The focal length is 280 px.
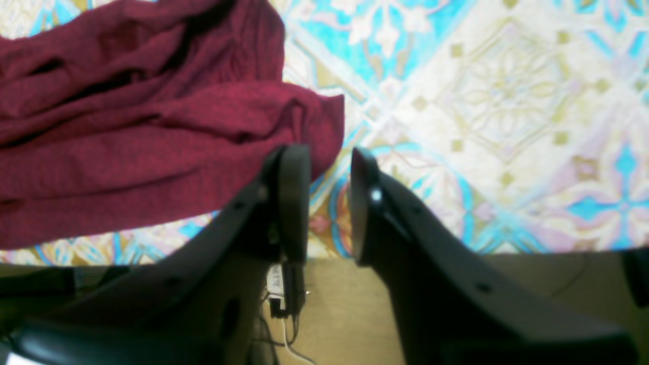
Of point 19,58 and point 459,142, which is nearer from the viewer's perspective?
point 459,142

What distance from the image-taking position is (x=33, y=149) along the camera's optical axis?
196mm

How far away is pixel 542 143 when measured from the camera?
0.152m

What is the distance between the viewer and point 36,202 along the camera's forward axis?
0.187m

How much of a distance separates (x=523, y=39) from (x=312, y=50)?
11.6 cm

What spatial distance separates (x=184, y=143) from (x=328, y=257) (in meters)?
0.115

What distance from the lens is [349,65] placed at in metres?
0.165

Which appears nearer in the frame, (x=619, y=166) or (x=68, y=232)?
(x=619, y=166)

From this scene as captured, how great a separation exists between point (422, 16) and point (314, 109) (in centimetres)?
7.9

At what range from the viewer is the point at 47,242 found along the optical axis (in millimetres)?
219

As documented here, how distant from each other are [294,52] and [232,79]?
0.042 metres

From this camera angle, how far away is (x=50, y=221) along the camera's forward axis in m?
0.185

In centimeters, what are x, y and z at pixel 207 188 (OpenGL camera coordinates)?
(-7.1, -0.3, -16.9)

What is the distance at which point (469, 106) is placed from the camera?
15.6 cm

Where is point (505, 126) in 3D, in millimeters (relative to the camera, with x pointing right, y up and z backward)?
(101, 32, -155)

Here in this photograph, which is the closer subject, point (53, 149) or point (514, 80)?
point (514, 80)

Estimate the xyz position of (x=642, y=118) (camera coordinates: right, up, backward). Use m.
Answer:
(0.167, 0.034, -0.143)

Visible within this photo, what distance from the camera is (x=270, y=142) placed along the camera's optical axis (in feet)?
0.518

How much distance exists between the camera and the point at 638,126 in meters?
0.143

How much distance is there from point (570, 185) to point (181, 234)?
0.242 meters

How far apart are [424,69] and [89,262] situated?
28.0 centimetres
